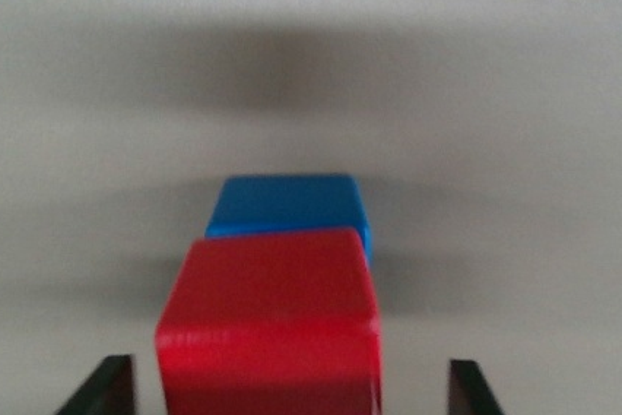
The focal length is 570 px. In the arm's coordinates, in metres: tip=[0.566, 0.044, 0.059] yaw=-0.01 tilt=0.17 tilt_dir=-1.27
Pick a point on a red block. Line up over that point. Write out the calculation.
Red block: at (273, 377)
Where the gripper would land: (296, 374)
Gap right in the image: about -0.004 m
Gap up in the image: about 0.024 m
Image right, in the arm's axes = (cos(yaw), sin(yaw)) = (cos(-0.01), sin(-0.01)) = (1.000, -0.010)
Image up, in the arm's axes = (-sin(yaw), cos(yaw)) = (0.010, 1.000)
Move = gap right * image right + gap up * image up = -0.004 * (1.000, -0.010) + 0.024 * (0.010, 1.000) = (-0.004, 0.024) m
New position = tip + move = (0.566, 0.044) + (-0.004, 0.024) = (0.562, 0.068) m
Length of the move = sqrt((-0.004)^2 + 0.024^2) = 0.024 m
Lined up already (within 0.02 m)? 0.024 >= 0.02, so no
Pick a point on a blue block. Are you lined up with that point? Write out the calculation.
Blue block: at (289, 205)
Where the gripper would land: (296, 374)
Gap right in the image: about -0.001 m
Gap up in the image: about 0.040 m
Image right, in the arm's axes = (cos(yaw), sin(yaw)) = (cos(-0.01), sin(-0.01)) = (1.000, -0.010)
Image up, in the arm's axes = (-sin(yaw), cos(yaw)) = (0.010, 1.000)
Move = gap right * image right + gap up * image up = -0.001 * (1.000, -0.010) + 0.040 * (0.010, 1.000) = (-0.001, 0.040) m
New position = tip + move = (0.566, 0.044) + (-0.001, 0.040) = (0.565, 0.084) m
Length of the move = sqrt((-0.001)^2 + 0.040^2) = 0.040 m
Lined up (within 0.02 m)? 0.040 >= 0.02, so no
